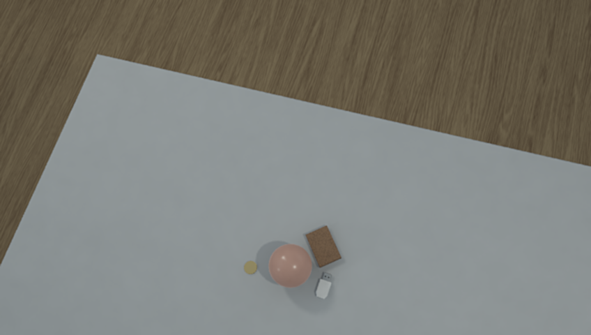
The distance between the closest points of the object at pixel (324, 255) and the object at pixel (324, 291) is 1.0cm.
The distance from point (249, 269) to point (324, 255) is 12.3cm.
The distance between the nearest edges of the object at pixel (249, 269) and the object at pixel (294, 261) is 3.3cm.
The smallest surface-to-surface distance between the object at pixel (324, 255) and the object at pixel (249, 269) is 9.1cm.
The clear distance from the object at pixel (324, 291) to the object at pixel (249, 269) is 10.2cm.
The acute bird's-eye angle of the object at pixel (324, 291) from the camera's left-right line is 71°.
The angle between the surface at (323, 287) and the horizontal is 0°.
